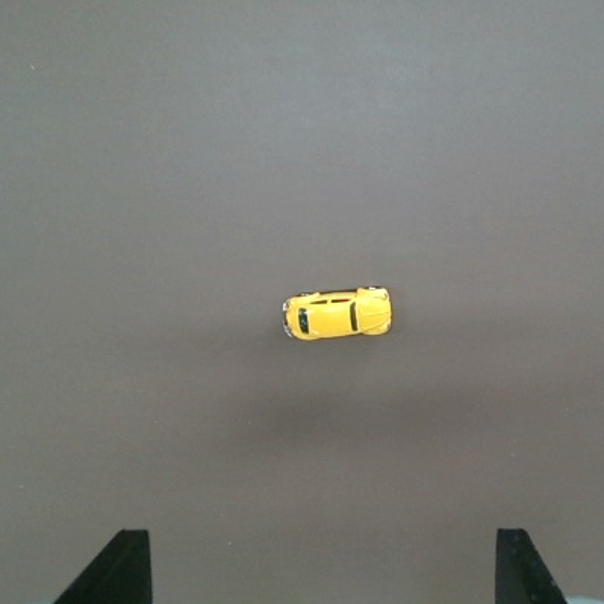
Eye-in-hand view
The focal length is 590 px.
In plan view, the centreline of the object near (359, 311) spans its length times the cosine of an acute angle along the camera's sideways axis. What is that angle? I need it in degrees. ~5 degrees
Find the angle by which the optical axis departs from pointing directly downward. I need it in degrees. ~13 degrees
